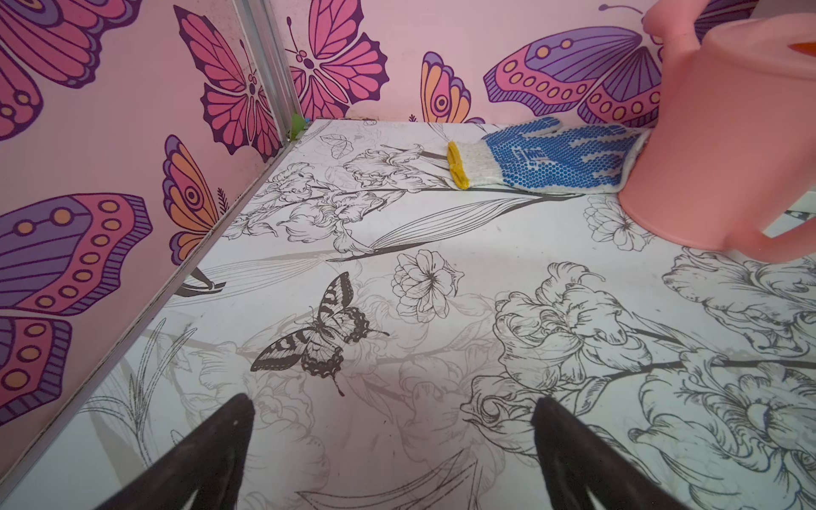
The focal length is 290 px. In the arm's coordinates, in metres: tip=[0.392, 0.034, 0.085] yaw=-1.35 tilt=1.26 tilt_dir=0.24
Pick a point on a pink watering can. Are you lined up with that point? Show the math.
Pink watering can: pixel (715, 145)
Spot straight below the gripper: (404, 465)
Gap right in the picture ~ 0.209 m
Gap up in the picture ~ 0.143 m
Picture right, in the arm's axes = (cos(yaw), sin(yaw)) = (cos(-1.35), sin(-1.35)) = (0.219, -0.976)
Picture up, in the arm's axes = (-sin(yaw), cos(yaw)) = (0.976, 0.219)
Move = gap right * picture right + gap up * picture up = 0.209 * (0.219, -0.976) + 0.143 * (0.976, 0.219) = (0.185, -0.173) m
New position = tip + move = (0.392, 0.034) + (0.185, -0.173) = (0.577, -0.139) m
Distance to move = sqrt(0.185**2 + (-0.173)**2) = 0.253 m
Lined up (within 0.02 m)? 0.253 >= 0.02, so no
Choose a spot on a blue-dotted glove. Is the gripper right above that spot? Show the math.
Blue-dotted glove: pixel (552, 159)
Spot straight below the gripper: (404, 465)
Gap right in the picture ~ 0.167 m
Gap up in the picture ~ 0.248 m
Picture right, in the arm's axes = (cos(yaw), sin(yaw)) = (cos(-1.35), sin(-1.35)) = (0.219, -0.976)
Picture up, in the arm's axes = (-sin(yaw), cos(yaw)) = (0.976, 0.219)
Move = gap right * picture right + gap up * picture up = 0.167 * (0.219, -0.976) + 0.248 * (0.976, 0.219) = (0.279, -0.109) m
New position = tip + move = (0.392, 0.034) + (0.279, -0.109) = (0.671, -0.075) m
Distance to move = sqrt(0.279**2 + (-0.109)**2) = 0.300 m
Lined up (within 0.02 m)? 0.300 >= 0.02, so no
